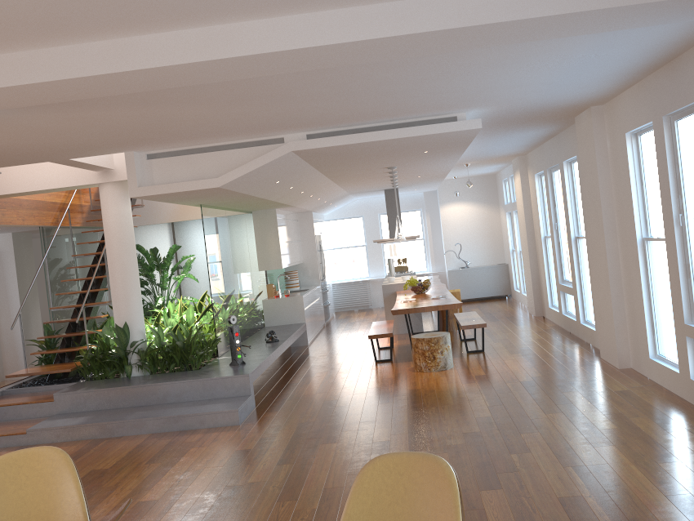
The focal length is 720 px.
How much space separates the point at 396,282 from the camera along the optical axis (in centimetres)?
1222

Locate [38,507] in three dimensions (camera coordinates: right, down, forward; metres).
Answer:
(-1.54, 1.23, 3.65)

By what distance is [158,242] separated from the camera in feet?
41.4

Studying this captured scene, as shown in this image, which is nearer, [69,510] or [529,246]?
[69,510]

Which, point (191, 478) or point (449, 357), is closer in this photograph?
point (191, 478)

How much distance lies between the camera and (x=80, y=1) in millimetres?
3167

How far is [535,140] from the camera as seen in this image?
32.4 ft

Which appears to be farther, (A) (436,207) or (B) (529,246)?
(A) (436,207)

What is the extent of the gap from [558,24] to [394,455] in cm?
236

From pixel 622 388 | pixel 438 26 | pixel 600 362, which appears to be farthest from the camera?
pixel 600 362

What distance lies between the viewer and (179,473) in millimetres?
5578

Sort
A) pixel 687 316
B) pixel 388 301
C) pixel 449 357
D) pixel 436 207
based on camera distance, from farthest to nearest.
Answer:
1. pixel 436 207
2. pixel 388 301
3. pixel 449 357
4. pixel 687 316

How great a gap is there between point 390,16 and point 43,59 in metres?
1.82

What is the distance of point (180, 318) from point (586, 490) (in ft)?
20.1

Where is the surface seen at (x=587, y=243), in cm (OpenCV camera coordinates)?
(288, -20, 862)

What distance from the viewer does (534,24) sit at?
3699 mm

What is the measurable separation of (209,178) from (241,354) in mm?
2176

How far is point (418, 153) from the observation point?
8.24 m

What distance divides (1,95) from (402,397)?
185 inches

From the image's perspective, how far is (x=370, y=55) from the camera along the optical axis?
13.1 ft

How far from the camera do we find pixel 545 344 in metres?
9.38

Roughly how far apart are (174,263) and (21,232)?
2480 millimetres

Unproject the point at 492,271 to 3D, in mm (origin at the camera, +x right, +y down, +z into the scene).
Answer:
(3149, 237, 15614)
